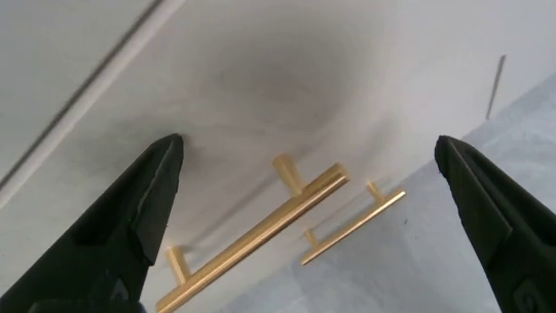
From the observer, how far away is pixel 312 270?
26.05 inches

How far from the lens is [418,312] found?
1.860ft

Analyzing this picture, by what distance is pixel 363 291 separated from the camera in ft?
2.01

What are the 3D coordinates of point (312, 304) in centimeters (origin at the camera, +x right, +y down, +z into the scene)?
(6.9, 29.0, 65.6)

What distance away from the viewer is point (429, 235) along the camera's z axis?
567 mm

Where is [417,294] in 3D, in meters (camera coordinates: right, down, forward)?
(0.240, 0.236, 0.569)

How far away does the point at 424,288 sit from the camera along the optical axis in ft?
1.85

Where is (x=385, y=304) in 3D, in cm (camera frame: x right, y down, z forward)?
(19.2, 26.3, 59.1)

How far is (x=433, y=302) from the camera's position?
558 millimetres

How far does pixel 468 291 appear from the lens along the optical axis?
1.758ft

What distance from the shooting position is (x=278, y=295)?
27.29 inches

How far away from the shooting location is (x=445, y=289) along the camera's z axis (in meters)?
0.55

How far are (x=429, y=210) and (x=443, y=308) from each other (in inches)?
6.39

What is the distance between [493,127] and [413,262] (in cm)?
26.1

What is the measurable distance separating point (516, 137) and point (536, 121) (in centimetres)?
3.6
